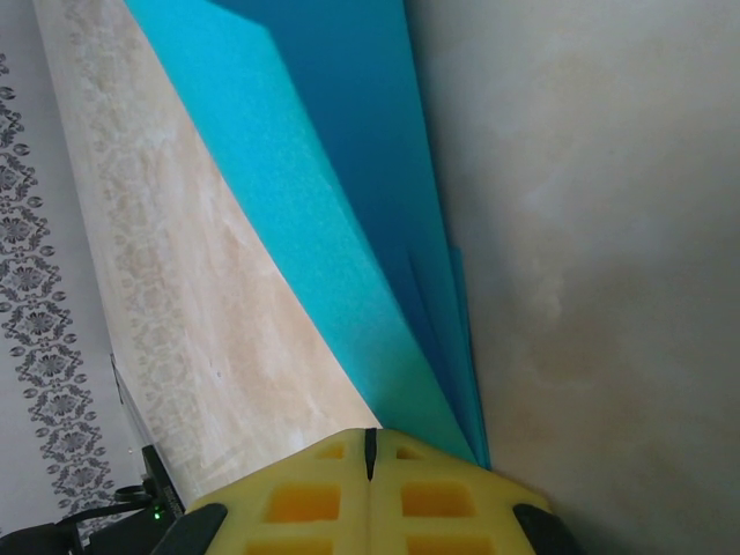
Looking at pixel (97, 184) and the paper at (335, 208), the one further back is pixel (97, 184).
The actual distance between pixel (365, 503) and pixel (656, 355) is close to 4.2 centimetres.
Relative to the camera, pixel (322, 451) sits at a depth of 8.0 centimetres.
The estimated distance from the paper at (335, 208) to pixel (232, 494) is 4.4 centimetres.
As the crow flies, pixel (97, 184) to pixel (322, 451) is 37.8 centimetres.
